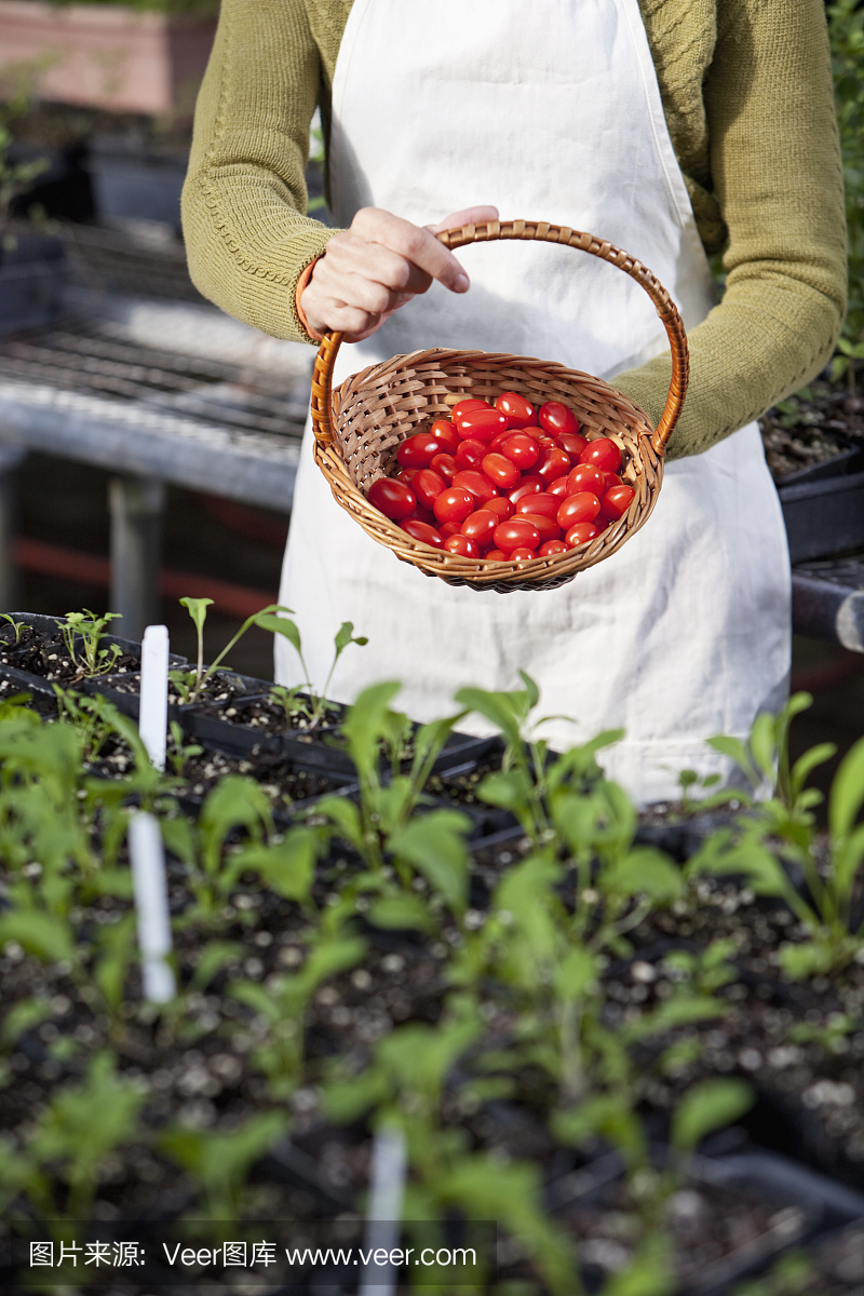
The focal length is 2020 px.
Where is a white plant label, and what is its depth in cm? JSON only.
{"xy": [151, 906], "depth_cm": 100.3}
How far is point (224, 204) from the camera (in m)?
1.527
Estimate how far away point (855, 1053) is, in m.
1.011
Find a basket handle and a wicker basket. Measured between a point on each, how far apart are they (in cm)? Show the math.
Basket handle: pixel (535, 235), depth ≈ 130.9 cm
Wicker basket: pixel (481, 374), depth ≈ 157.8 cm
Gap across the image ≈ 6.0 cm
Depth gap = 157.8 − 130.9 = 26.9 cm
Total distance = √(gap across the image² + depth gap²) = √(6.0² + 26.9²) = 27.6 cm
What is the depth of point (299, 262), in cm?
143.0
